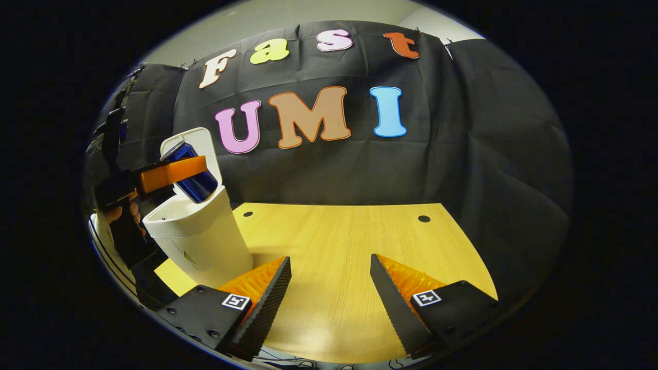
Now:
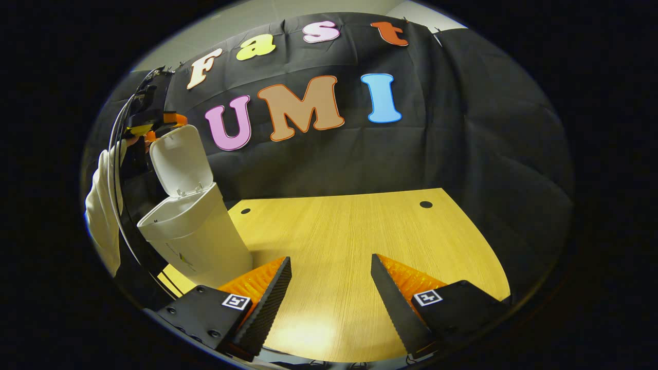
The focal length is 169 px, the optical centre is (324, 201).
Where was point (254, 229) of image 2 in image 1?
[256, 232]
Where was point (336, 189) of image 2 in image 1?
[338, 198]
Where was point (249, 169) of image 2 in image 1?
[255, 174]
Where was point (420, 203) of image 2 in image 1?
[419, 217]
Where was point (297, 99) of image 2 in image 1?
[306, 108]
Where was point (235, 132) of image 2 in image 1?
[244, 136]
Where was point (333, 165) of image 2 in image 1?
[337, 175]
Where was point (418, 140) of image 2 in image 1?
[420, 155]
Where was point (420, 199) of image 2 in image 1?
[418, 213]
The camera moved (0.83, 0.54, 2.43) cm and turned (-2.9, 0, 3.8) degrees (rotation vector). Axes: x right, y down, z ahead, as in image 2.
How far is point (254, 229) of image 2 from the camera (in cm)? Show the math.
In image 1: (256, 232)
Lens distortion: too large to triangulate
Depth by eye ≈ 60.7 cm
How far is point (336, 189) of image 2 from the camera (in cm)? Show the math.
In image 1: (338, 198)
Lens distortion: small
Corrected for the turn = (338, 198) rotated by (2.9, 0, -3.8) degrees = (338, 189)
Disparity in x = 338 - 336 = 2 px, too small to triangulate
Depth by eye ≈ 81.4 cm
